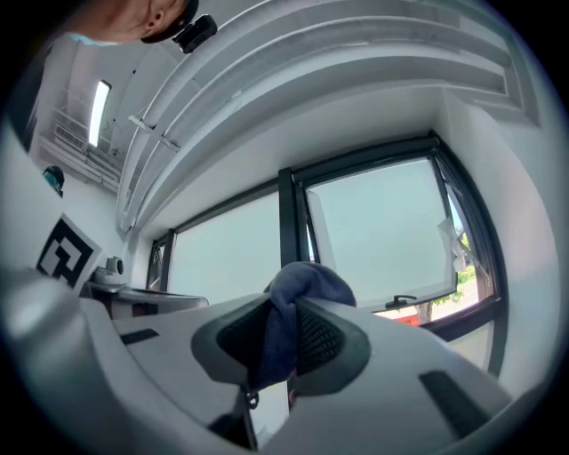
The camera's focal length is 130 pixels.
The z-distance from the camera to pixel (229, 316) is 67 mm.
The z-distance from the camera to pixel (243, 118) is 566 mm.
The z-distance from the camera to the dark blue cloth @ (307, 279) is 112 mm.
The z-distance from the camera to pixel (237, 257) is 894 mm.
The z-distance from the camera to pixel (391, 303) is 560 mm.
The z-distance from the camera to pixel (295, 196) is 680 mm.
